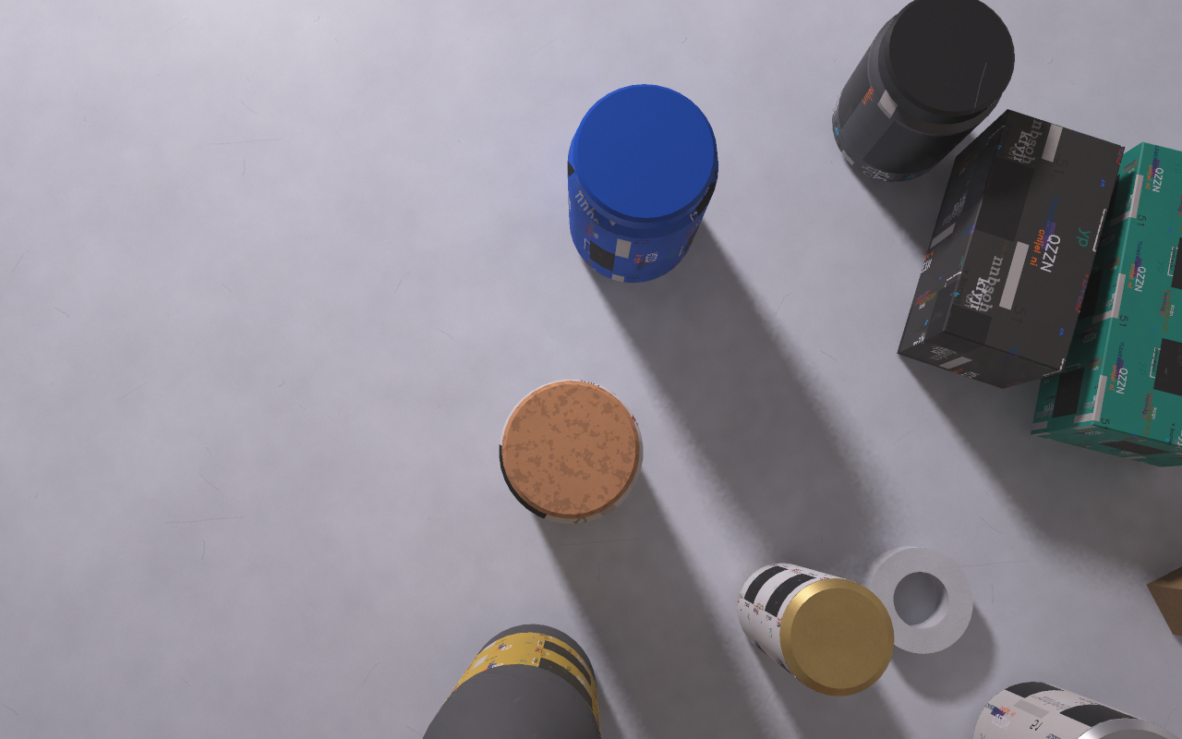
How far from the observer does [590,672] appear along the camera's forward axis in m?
0.541

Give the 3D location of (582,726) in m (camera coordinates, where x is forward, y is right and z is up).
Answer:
(0.397, -0.003, -0.141)

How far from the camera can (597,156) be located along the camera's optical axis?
49.5 centimetres

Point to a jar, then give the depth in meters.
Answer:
(922, 87), 0.525 meters

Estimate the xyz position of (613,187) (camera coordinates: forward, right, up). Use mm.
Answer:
(493, 11, 89)

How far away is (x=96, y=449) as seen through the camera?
60.0 centimetres

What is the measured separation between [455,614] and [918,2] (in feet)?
1.399

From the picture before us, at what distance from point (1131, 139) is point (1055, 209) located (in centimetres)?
13.8

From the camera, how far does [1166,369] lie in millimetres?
539

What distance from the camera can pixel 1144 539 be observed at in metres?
0.600

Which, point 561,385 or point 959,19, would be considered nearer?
point 561,385

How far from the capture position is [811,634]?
460 millimetres

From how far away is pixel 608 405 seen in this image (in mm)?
468

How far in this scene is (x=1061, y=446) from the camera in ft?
1.992

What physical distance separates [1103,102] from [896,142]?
0.173 meters

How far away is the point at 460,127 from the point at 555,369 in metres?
0.164

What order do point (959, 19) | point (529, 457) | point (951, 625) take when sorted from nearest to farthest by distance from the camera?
point (529, 457) → point (959, 19) → point (951, 625)

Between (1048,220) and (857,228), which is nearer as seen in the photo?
(1048,220)
